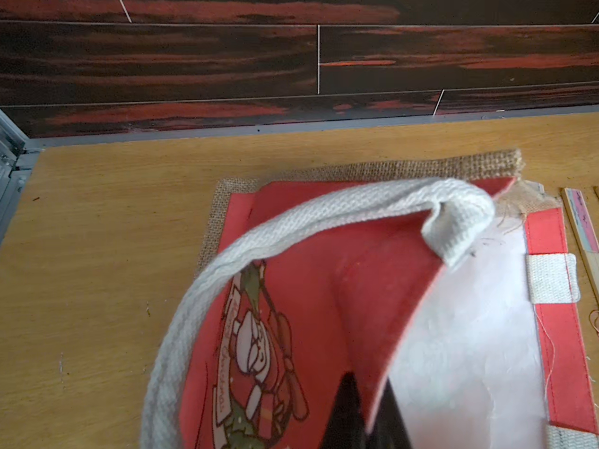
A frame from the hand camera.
Please report the distance between the lens and the spot at [61, 8]. [mm]
Answer:
400
Distance between the spot at [308, 133] and the spot at [84, 304] please
[mm]
Answer:
354
Along the viewing direction, how far away is the spot at [562, 106], in mm?
Answer:
555
Compared with the spot at [389, 10], is the spot at [189, 182] closer to the camera? True or false?
Answer:
false
how far is it the spot at [389, 10] to the spot at [562, 106]
[mm]
Answer:
448
What distance separates the spot at [238, 70] from the camera, in mm?
Answer:
466
The spot at [84, 304] or the spot at [308, 133]: which one is farther away from the camera?
Answer:
spot at [308, 133]
If you stretched a string from the spot at [61, 8] straight to the spot at [189, 182], how long would it be, in mm?
Answer:
218
